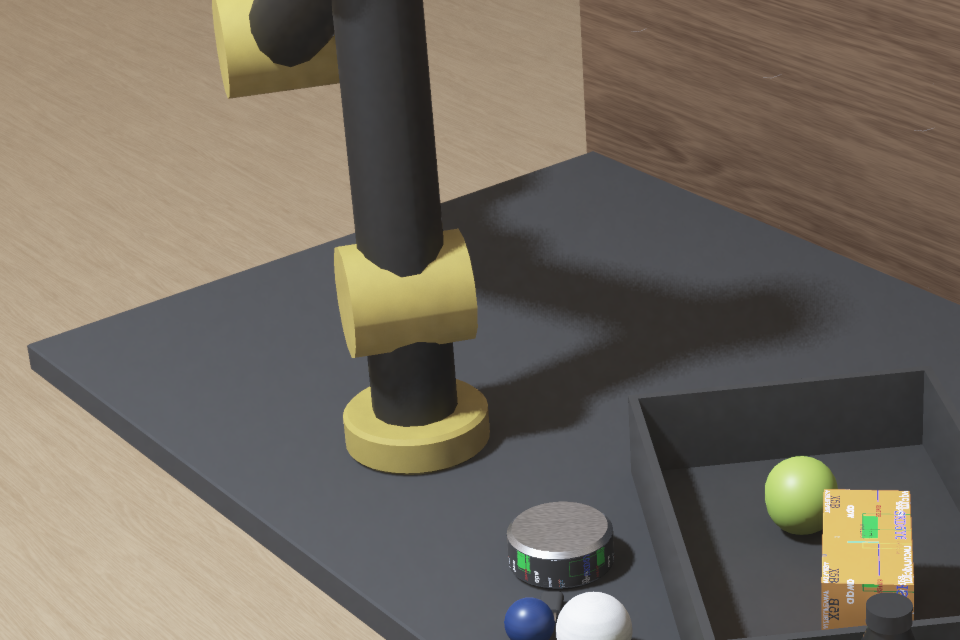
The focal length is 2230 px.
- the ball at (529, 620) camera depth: 167cm.
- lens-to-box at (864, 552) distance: 163cm.
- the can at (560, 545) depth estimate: 176cm.
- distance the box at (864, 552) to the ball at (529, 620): 25cm.
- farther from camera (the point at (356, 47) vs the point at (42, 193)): The point at (42, 193).
